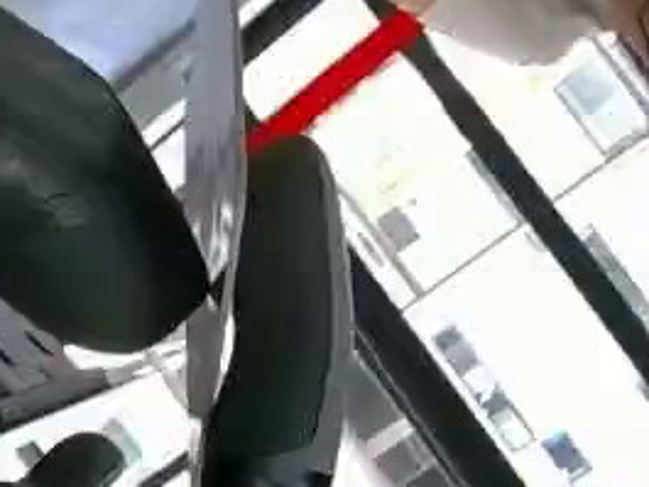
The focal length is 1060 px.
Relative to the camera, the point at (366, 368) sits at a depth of 3.735 m.
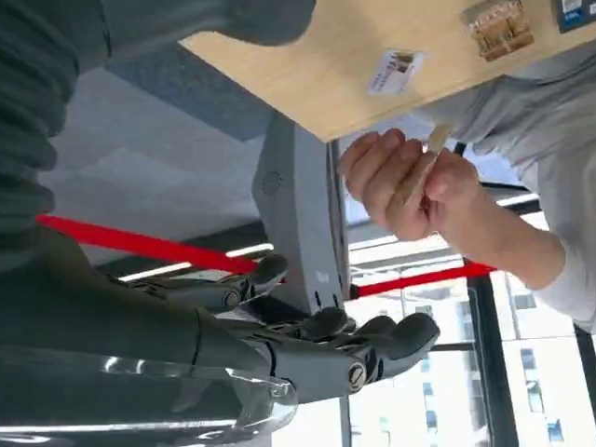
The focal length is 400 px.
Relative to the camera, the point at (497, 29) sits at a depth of 0.426 m.
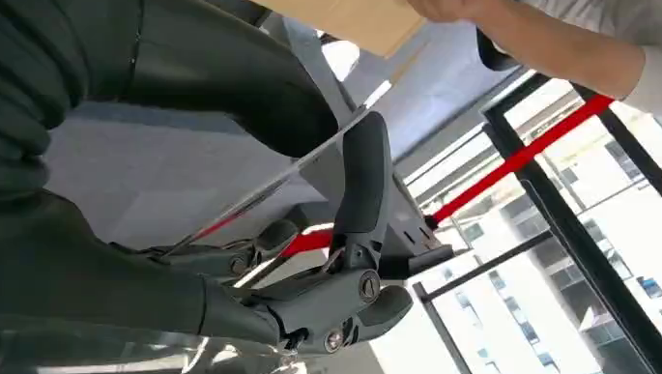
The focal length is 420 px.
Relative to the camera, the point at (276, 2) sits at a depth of 0.447 m.
